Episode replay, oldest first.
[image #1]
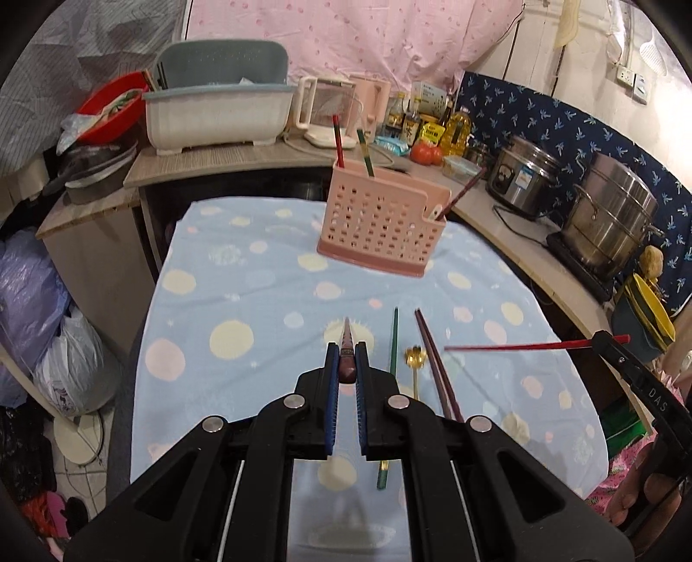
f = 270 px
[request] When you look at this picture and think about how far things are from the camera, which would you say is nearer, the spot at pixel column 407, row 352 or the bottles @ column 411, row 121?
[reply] Pretty sure it's the spot at pixel column 407, row 352.
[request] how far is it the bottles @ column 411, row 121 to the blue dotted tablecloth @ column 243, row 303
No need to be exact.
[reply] I get 108 cm.
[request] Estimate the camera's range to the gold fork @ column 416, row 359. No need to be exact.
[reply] About 30 cm.
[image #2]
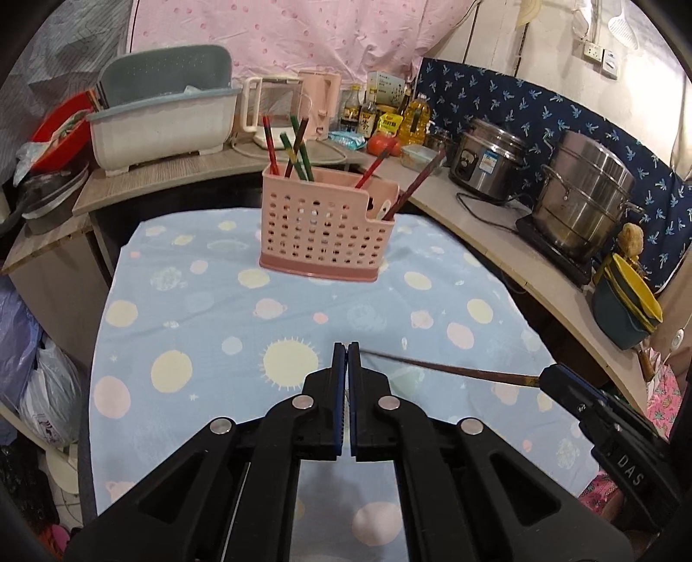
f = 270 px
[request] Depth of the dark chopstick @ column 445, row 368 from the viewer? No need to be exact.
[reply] About 32 cm from the camera.
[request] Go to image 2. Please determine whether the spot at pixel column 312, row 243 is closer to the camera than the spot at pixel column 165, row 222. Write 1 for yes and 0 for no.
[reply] 1
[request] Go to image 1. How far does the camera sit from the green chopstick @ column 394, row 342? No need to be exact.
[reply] 33 cm.
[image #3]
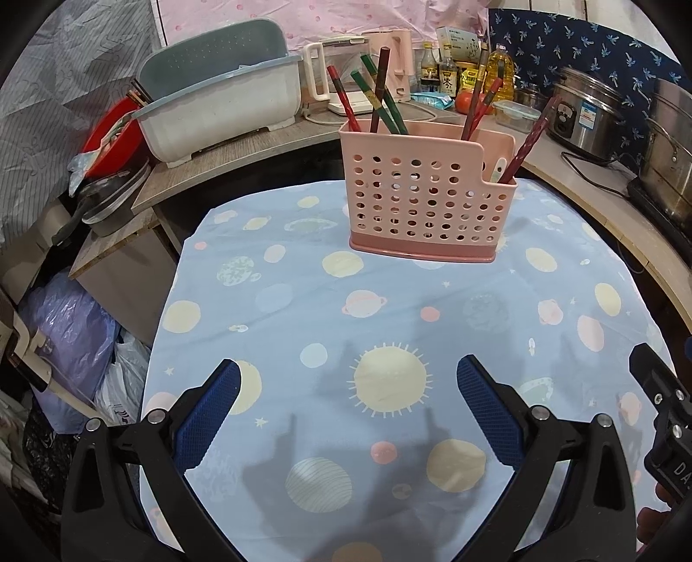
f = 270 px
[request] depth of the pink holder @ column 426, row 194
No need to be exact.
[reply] I'd estimate 25 cm.
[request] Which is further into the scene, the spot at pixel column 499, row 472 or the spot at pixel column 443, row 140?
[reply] I think the spot at pixel column 443, row 140.
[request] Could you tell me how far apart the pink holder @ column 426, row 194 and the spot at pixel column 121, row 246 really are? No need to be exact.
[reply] Just about 68 cm.
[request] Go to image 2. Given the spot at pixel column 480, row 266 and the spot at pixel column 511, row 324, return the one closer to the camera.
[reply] It looks like the spot at pixel column 511, row 324 is nearer.
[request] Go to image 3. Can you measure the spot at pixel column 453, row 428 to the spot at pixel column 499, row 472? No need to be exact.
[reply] It comes to 6 cm.
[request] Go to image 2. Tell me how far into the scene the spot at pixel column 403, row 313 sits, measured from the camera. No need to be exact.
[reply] 38 cm, roughly.
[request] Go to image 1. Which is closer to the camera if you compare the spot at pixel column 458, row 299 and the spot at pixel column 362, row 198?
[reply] I'd say the spot at pixel column 362, row 198.
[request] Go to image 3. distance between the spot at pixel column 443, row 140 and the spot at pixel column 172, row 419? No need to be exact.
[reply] They're about 26 cm apart.
